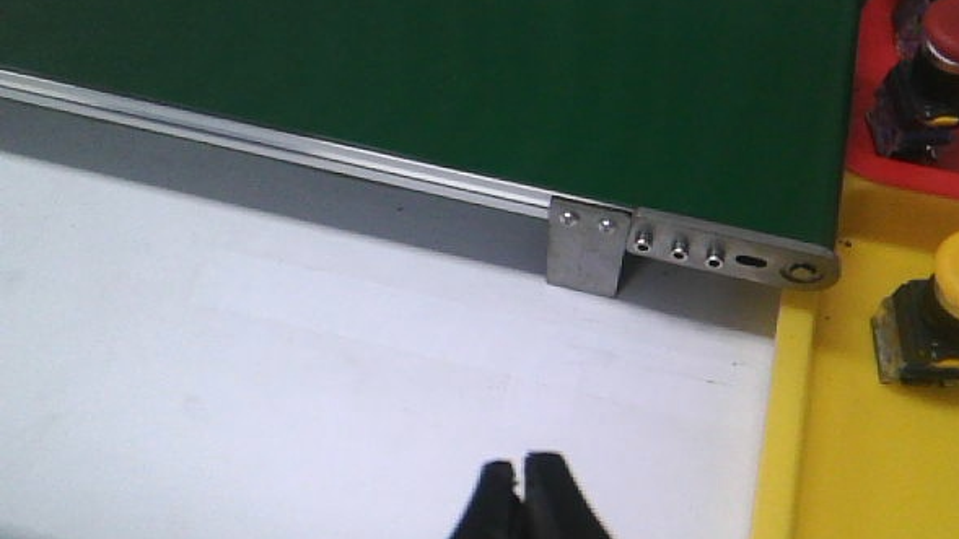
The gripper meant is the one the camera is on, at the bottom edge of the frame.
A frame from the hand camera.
Counting only the direction the gripper points, the red-capped btn seen at (946, 64) is ahead of the jaw tips by 265 millimeters.
The side-to-side move that centers the gripper on the red-capped btn seen at (946, 64) is 180 millimeters to the right.
To bring the tool in line with the yellow-capped btn seen at (954, 308), nudge it right.
